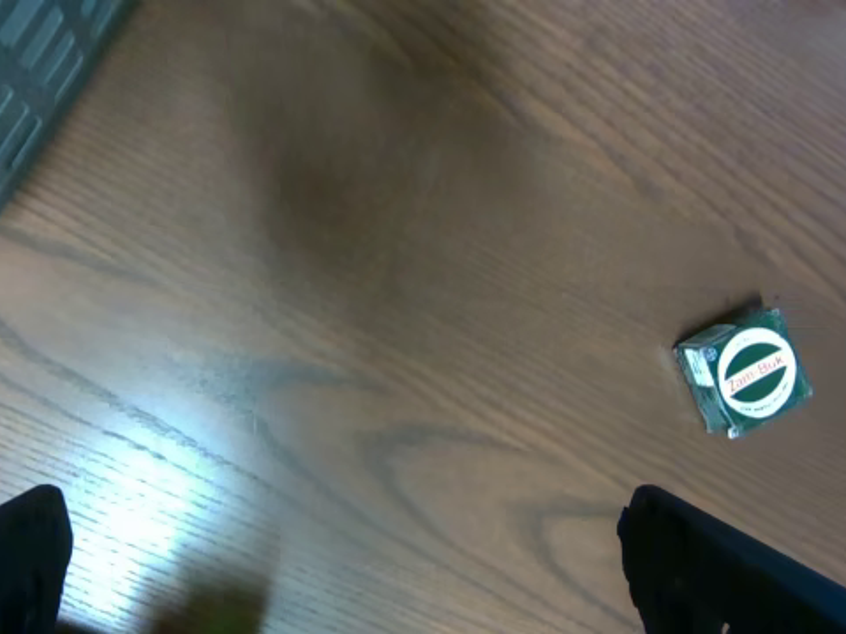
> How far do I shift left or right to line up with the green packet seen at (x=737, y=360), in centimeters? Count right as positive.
24.5
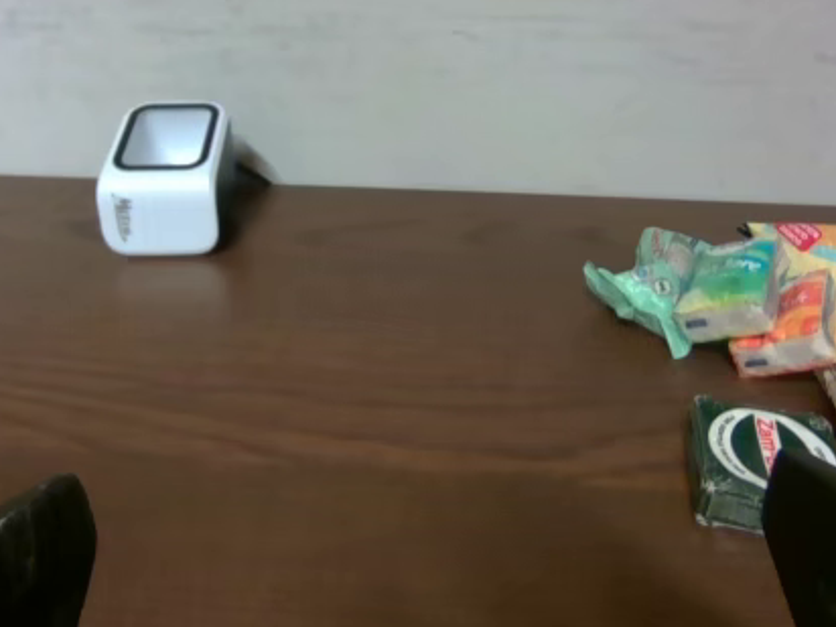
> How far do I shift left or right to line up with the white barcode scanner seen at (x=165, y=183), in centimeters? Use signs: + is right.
-18.4
